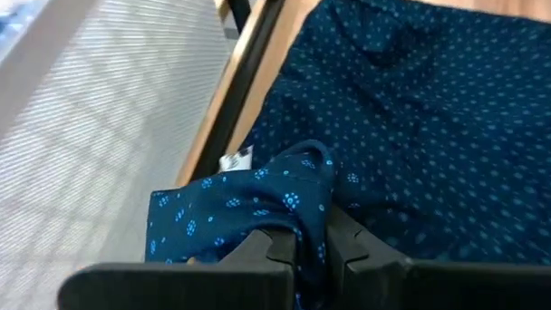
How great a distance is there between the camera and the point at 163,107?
0.277 m

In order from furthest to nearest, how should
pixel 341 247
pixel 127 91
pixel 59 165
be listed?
pixel 127 91, pixel 59 165, pixel 341 247

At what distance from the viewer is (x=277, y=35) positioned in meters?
0.395

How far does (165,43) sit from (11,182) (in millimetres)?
156

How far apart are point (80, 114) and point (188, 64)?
0.132m

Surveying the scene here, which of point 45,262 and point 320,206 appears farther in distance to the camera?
point 45,262

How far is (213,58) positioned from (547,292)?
13.81 inches

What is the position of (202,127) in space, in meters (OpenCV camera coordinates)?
(-0.086, -0.033, 0.348)

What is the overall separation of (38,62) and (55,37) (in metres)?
0.018

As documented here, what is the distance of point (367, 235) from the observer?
0.071 metres

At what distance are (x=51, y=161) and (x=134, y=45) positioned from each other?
0.101 m

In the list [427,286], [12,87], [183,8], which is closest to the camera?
[427,286]

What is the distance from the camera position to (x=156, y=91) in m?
0.260

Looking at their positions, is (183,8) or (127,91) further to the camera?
(183,8)

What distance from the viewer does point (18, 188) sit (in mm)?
164

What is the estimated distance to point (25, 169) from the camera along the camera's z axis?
164 millimetres

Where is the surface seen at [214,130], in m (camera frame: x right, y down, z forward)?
(-0.072, -0.029, 0.345)

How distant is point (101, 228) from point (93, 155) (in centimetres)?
6.6

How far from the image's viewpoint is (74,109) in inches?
7.29

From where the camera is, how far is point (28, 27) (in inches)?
5.78

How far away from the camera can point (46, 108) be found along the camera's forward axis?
16.7cm

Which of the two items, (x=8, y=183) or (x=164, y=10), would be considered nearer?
(x=8, y=183)

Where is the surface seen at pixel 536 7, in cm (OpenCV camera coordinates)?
(31.0, -17.5, 34.5)
